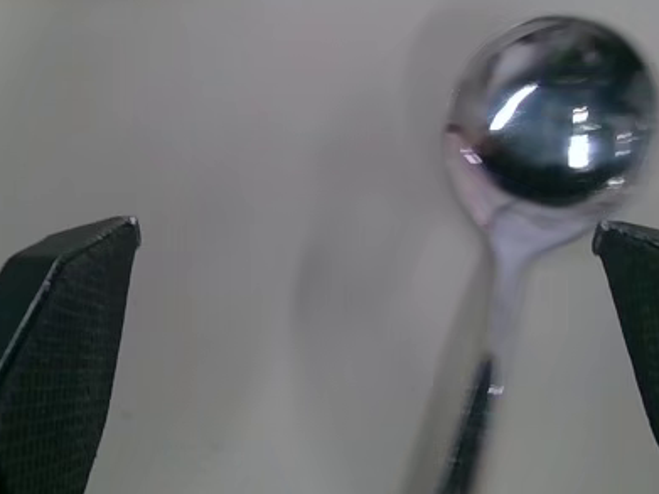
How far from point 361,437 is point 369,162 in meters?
0.060

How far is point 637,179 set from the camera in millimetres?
145

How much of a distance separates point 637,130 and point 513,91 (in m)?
0.027

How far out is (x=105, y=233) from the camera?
86mm

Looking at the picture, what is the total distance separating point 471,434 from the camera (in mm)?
137

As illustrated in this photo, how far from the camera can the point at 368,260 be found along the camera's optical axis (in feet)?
0.491

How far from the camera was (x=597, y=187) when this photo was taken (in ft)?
0.478

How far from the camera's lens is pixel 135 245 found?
0.318 feet

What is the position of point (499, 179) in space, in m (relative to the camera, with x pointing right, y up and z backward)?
(0.037, 0.015, -0.150)

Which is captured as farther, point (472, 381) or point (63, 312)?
point (472, 381)

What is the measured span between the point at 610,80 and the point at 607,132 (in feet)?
0.039

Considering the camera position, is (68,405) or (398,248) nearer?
(68,405)

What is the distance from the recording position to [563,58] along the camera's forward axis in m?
0.150

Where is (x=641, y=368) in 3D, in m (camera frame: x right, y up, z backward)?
(0.041, -0.016, -0.094)

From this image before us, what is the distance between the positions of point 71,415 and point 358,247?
0.088 m

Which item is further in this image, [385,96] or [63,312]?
[385,96]

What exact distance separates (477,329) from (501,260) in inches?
0.62

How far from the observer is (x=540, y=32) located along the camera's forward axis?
0.154 metres

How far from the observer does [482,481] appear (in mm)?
133

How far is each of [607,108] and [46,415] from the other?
0.129 meters

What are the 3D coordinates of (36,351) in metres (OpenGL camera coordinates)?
(-0.029, -0.011, -0.065)
